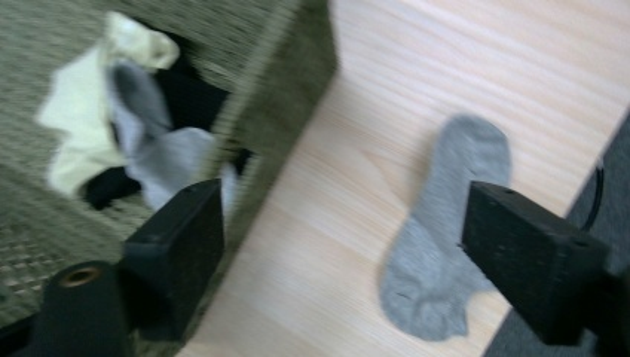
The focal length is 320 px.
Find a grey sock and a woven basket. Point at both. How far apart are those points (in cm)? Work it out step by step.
Grey sock: pixel (431, 278), depth ≈ 23.6 cm
Woven basket: pixel (260, 54), depth ≈ 13.3 cm
Difference across the image ≈ 16.5 cm
Depth difference = 23.6 − 13.3 = 10.3 cm
Straight-line distance = √(difference across the image² + depth difference²) = √(16.5² + 10.3²) = 19.5 cm
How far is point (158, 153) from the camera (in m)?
0.205
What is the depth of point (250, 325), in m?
0.259
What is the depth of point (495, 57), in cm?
23.3
